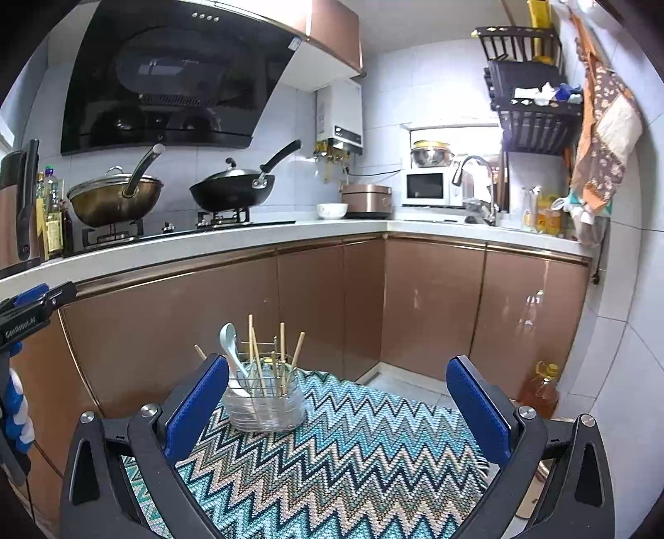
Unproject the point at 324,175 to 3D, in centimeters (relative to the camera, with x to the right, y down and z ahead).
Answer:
(-8.2, -68.8, 154.1)

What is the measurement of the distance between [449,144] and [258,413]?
1649 mm

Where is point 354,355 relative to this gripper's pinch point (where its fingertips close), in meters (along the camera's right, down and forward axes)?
(0.073, 0.284, 0.956)

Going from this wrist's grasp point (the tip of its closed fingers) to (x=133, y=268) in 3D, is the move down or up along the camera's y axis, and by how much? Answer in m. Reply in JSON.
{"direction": "up", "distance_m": 0.064}

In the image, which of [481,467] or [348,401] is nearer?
[481,467]

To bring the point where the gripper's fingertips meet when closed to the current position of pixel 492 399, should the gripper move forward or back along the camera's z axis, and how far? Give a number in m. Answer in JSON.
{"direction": "back", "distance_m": 0.053}

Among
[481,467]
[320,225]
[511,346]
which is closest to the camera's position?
[481,467]

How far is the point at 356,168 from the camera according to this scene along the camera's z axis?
5.629 ft

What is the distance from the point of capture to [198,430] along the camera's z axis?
0.08 meters

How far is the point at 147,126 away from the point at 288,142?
2.662 ft

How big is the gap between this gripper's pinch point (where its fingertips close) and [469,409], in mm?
70

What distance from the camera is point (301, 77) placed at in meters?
1.08

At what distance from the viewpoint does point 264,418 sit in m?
0.39

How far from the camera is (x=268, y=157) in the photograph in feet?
3.95

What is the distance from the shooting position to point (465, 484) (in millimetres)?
256

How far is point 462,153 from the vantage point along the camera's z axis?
1303mm

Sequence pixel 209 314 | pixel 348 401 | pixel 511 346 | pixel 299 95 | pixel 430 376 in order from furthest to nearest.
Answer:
pixel 299 95 > pixel 430 376 > pixel 511 346 > pixel 209 314 > pixel 348 401

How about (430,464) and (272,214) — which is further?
(272,214)

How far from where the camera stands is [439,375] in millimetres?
1087

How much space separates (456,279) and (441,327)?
0.738 ft

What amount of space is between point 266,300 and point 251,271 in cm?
9.5

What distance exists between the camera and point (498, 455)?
2.37 inches

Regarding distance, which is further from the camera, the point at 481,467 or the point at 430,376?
the point at 430,376

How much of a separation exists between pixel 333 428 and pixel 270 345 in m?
0.35

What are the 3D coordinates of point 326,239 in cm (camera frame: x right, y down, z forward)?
(-3.6, -14.0, 81.9)

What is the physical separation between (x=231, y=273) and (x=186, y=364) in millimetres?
244

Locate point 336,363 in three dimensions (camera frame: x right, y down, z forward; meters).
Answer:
(-0.005, 0.320, 0.980)
